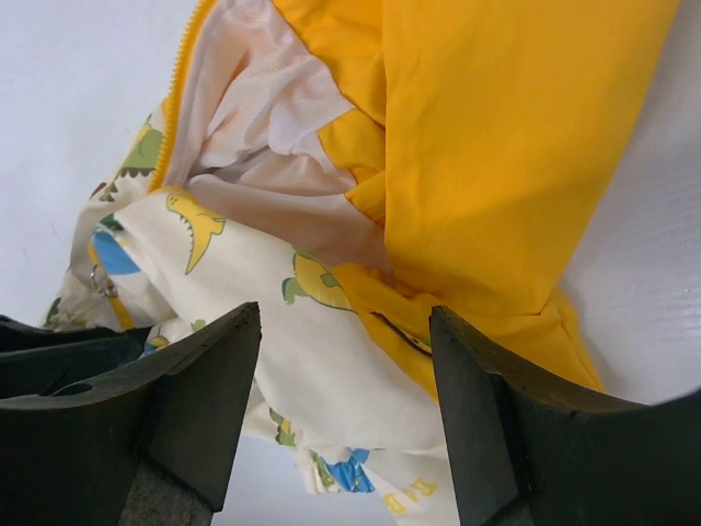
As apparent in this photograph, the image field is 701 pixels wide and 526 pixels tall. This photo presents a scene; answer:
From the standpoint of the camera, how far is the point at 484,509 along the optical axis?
0.277 ft

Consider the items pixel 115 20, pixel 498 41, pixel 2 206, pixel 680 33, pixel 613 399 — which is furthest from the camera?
pixel 2 206

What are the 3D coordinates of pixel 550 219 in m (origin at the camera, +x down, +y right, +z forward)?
(-0.018, 0.086, 0.194)

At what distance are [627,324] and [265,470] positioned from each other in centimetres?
30.6

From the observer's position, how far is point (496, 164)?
18.8 cm

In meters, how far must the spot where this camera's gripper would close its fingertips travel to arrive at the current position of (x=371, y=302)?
0.051

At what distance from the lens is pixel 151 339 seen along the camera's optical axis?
0.893 feet

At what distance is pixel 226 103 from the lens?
0.226 metres

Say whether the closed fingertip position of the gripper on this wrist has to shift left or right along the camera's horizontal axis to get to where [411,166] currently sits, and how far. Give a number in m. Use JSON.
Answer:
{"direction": "right", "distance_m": 0.030}

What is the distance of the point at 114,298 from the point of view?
27.3cm

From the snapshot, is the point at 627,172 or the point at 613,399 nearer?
the point at 613,399

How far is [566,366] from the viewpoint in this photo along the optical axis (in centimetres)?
21.6

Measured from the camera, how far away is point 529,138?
18.0cm

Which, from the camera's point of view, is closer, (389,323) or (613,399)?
(613,399)

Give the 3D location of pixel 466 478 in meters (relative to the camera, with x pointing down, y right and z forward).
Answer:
(0.051, 0.025, 0.099)

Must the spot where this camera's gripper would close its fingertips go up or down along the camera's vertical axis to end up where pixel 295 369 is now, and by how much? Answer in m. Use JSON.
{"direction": "down", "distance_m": 0.028}

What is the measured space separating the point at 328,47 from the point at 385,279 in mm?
123

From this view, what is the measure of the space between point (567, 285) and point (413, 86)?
13.6 centimetres

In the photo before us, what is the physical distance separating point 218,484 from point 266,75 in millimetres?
182

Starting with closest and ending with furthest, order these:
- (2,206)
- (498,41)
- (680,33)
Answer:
(498,41)
(680,33)
(2,206)

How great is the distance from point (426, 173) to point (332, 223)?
56 mm

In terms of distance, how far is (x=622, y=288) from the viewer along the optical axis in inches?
8.84

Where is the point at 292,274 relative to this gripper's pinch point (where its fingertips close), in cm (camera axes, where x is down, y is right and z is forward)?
(-1.3, -2.3, 3.4)

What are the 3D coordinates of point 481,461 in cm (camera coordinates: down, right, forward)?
(4.1, 2.4, 8.6)

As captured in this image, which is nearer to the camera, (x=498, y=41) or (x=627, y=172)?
(x=498, y=41)

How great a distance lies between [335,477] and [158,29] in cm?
33.9

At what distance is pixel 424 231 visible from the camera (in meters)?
0.212
